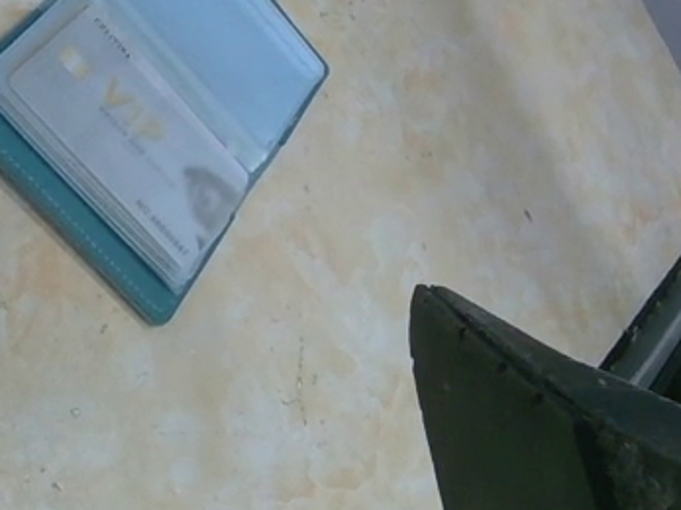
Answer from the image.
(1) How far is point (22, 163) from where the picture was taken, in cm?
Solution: 25.0 centimetres
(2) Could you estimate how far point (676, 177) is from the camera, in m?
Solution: 0.618 metres
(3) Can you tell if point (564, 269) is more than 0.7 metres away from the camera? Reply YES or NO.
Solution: NO
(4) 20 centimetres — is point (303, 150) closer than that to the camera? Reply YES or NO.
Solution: NO
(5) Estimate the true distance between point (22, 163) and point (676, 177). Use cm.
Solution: 48.6 centimetres
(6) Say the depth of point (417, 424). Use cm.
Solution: 36.3 centimetres
